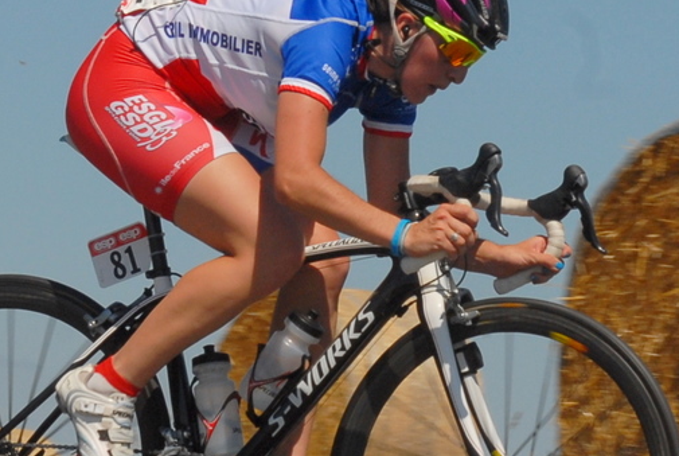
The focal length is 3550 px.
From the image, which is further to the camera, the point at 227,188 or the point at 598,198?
the point at 598,198

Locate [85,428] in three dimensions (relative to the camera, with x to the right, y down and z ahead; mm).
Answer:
(-644, 508, 9018)

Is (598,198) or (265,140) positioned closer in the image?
(265,140)

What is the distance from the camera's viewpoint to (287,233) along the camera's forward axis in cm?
881

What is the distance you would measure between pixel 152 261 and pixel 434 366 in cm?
98

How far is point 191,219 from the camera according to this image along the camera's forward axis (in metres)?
8.94

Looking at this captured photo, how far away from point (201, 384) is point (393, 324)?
1187 cm

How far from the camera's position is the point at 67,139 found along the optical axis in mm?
9545

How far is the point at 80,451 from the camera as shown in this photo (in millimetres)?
9088

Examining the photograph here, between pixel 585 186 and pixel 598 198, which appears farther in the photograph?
pixel 598 198

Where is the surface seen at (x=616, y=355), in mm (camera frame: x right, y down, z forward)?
(634, 292, 8119)

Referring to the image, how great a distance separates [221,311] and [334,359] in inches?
12.5

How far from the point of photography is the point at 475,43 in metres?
8.74

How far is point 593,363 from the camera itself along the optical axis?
8308 mm

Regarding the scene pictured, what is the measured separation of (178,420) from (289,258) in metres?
0.70

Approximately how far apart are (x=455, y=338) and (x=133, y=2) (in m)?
1.40

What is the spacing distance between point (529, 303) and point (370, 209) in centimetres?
48

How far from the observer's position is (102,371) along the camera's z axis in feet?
29.9

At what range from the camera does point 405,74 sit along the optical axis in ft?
29.1

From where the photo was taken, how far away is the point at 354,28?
870 cm

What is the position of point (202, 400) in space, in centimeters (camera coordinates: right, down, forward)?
(-36, 45, 928)
